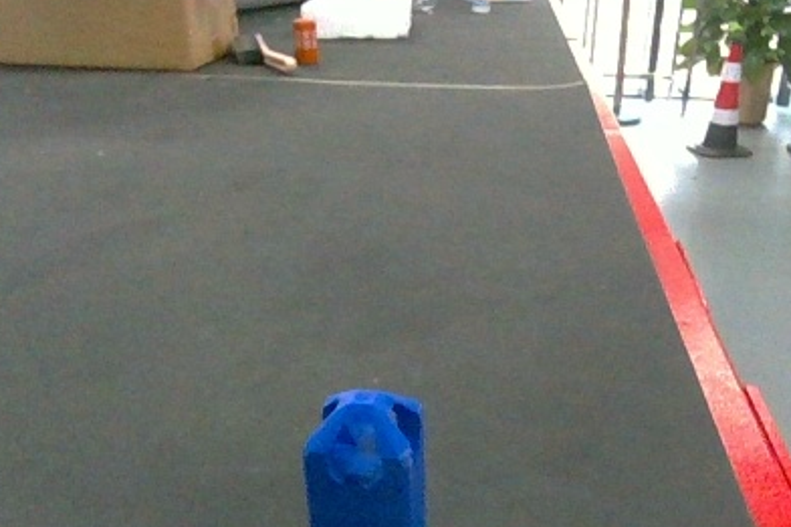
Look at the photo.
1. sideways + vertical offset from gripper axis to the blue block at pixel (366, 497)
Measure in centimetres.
Move 5.5 cm left and 15.6 cm down.
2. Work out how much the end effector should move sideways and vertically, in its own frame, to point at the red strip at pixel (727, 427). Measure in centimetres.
You'd move 14.6 cm right and 22.9 cm down.
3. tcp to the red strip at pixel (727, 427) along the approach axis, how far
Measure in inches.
The red strip at pixel (727, 427): 13.1 in.
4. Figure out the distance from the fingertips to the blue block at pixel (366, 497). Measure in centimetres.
Looks like 24.6 cm.
